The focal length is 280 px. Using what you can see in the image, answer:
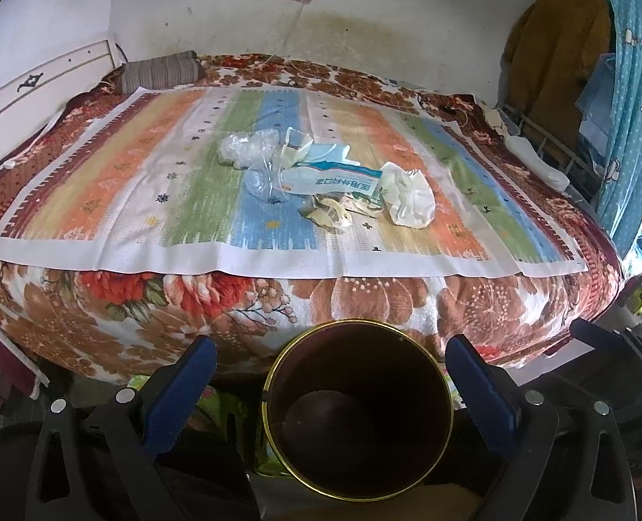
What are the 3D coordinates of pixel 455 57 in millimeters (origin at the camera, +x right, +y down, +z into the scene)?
(677, -1044, 1038)

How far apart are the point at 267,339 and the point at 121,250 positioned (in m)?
0.24

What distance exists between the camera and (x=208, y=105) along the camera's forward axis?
2.352ft

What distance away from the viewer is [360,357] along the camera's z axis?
433 mm

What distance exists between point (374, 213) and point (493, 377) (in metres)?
0.40

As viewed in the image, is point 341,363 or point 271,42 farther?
point 271,42

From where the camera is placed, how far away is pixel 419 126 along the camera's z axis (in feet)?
3.02

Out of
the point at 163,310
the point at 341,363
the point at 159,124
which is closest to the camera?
the point at 163,310

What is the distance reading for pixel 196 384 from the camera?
0.09 meters

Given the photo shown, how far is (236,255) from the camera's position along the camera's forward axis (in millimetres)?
346

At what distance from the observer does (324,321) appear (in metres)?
0.36

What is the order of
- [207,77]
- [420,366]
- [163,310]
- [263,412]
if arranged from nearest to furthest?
[263,412] → [163,310] → [420,366] → [207,77]

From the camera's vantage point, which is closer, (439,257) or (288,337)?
(288,337)

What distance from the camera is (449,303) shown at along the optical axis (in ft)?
1.28

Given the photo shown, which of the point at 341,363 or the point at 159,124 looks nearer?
the point at 341,363

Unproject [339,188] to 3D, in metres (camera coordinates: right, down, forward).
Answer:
(0.029, -0.113, 0.432)

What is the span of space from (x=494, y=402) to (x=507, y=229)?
600 millimetres

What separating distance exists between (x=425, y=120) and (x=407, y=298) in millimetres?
944

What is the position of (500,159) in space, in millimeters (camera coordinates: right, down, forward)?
(746, -426, 943)

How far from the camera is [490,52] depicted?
980mm

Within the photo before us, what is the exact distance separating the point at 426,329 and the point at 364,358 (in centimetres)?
10.9

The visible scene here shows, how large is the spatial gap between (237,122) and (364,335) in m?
0.61

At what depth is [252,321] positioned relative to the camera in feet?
1.14
